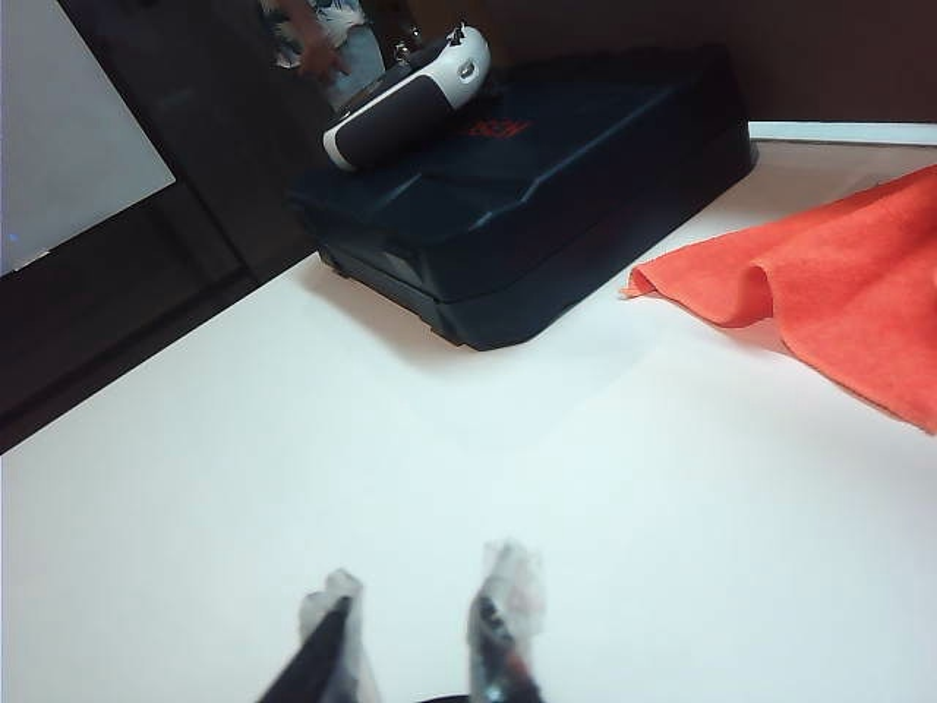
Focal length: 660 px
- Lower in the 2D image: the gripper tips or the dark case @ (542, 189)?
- The gripper tips
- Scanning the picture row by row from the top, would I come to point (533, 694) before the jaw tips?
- No
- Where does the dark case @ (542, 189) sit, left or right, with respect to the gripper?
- Right
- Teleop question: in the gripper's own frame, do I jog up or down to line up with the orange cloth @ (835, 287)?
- Down
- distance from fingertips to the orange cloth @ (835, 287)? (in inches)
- 12.1 in
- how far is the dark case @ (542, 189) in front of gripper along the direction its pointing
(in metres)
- 0.339 m
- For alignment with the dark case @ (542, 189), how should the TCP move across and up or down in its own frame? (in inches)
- Right 1.7 in, down 1.9 in
